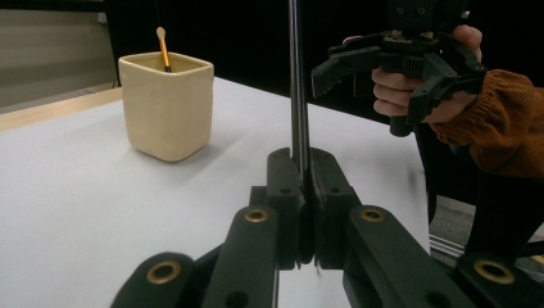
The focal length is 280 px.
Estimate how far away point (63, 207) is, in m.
0.25
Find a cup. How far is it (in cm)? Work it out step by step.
Pixel: (167, 107)
Opposite edges: (123, 107), (211, 107)
Span in pixels = 211 - 123 = 88 px
Physical span ≈ 9.7 cm
Distance = focal length × physical span / span in pixels = 280 × 9.7 / 88 = 30.9 cm
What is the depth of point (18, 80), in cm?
123.5
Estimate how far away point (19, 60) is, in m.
1.22
